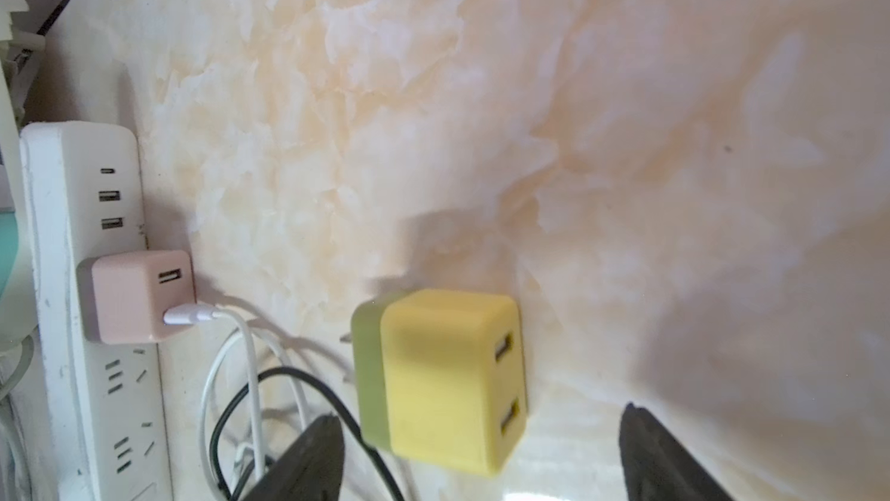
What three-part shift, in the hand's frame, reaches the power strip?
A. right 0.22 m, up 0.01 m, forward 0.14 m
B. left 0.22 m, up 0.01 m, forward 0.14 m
B
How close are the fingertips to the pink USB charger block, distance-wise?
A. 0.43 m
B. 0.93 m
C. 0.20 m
C
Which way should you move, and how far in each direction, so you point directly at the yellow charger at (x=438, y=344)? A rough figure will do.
left 0.01 m, up 0.01 m
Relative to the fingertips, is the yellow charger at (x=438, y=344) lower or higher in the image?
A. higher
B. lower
A
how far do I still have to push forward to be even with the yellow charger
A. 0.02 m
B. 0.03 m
A
